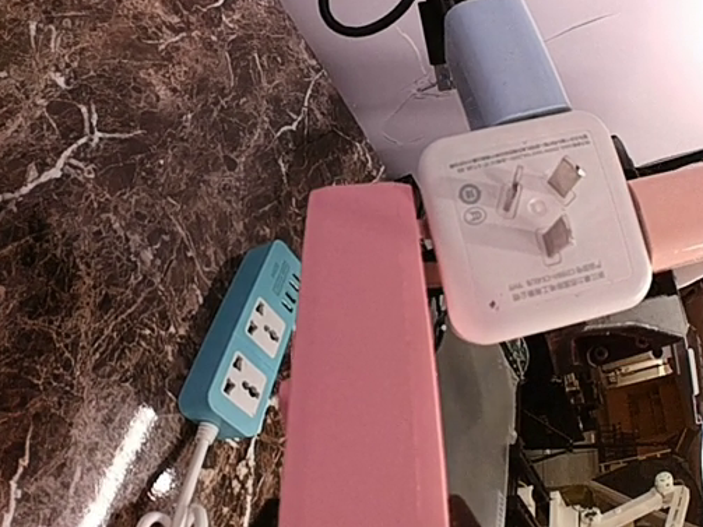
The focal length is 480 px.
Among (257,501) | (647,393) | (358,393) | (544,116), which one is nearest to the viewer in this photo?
(358,393)

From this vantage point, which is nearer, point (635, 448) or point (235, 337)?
point (235, 337)

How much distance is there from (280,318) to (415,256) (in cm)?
25.2

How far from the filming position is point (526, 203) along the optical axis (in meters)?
0.118

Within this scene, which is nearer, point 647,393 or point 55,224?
point 55,224

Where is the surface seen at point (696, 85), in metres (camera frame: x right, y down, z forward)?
(0.529, -0.274, 0.569)

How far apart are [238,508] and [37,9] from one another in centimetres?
37.9

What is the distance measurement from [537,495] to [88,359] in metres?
0.957

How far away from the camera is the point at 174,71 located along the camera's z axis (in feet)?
1.202

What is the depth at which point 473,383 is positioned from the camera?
2.552ft

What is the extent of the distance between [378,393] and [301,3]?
64.7 centimetres

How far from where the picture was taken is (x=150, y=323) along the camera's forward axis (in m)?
0.290

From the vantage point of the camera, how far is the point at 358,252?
11.9 cm

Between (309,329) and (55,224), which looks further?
(55,224)

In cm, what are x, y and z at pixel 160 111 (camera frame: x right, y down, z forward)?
(-15.0, -11.9, 34.3)

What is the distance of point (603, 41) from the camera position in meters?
0.573

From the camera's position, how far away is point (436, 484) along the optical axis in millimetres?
80

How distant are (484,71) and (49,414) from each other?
25.6 centimetres

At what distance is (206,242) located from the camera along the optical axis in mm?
354

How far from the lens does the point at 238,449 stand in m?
0.320

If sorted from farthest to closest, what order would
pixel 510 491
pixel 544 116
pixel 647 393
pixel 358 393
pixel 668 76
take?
pixel 647 393
pixel 510 491
pixel 668 76
pixel 544 116
pixel 358 393

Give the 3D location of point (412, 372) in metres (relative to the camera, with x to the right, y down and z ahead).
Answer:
(0.013, 0.022, 0.096)

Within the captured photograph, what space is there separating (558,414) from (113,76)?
384.9 cm
